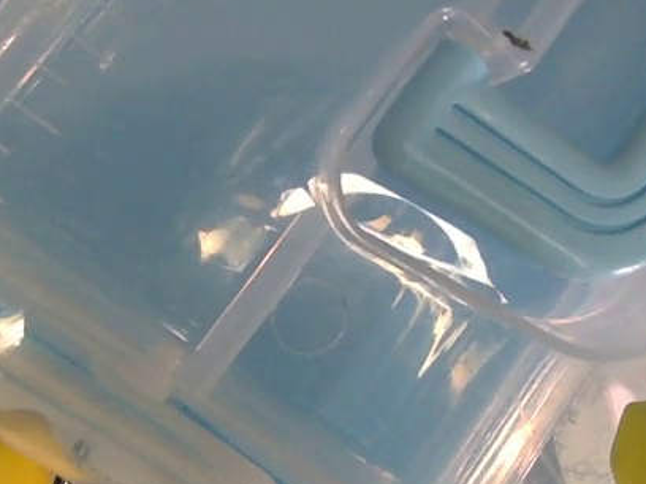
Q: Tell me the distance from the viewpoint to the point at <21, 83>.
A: Around 18.2 cm.
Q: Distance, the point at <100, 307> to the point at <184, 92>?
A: Around 7.2 cm.
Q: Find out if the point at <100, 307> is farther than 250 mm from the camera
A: No.
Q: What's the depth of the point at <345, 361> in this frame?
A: Around 20.9 cm.
